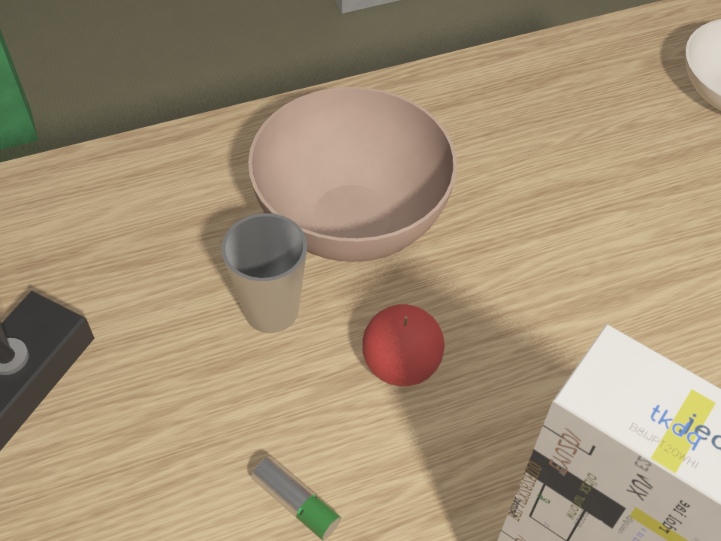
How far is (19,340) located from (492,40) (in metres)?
1.819

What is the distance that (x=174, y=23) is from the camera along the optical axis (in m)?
2.316

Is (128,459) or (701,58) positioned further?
(701,58)

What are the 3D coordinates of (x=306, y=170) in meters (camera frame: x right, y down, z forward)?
(-0.049, -0.092, 0.837)

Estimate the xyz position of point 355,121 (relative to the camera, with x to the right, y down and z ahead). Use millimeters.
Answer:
(-4, -136, 836)

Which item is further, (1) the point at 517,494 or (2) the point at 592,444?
(1) the point at 517,494

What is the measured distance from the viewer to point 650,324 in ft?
2.507

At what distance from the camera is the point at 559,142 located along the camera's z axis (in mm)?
886

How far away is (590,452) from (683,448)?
42 mm

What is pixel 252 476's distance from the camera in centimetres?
66.5

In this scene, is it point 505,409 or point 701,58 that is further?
point 701,58

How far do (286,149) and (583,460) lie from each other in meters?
0.473

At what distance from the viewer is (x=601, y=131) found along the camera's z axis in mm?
895

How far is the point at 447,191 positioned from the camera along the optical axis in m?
0.745

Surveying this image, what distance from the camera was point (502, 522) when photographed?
2.173ft

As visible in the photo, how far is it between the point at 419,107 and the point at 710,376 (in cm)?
33.1

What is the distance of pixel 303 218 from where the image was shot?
0.816 metres
